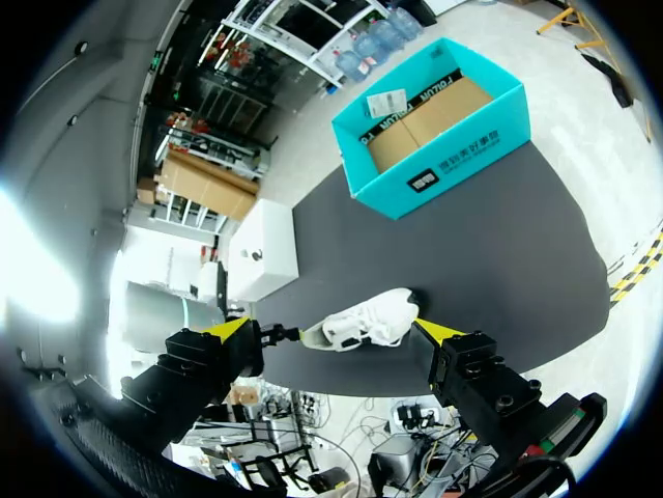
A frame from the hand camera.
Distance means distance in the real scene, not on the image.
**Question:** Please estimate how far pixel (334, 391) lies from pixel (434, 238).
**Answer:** 19.8 inches

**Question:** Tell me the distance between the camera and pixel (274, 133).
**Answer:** 146.0 inches

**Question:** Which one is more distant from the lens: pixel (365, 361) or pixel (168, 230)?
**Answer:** pixel (168, 230)

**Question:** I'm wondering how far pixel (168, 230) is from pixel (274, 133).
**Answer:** 133.9 inches

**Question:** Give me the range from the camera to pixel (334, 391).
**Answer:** 21.2 inches

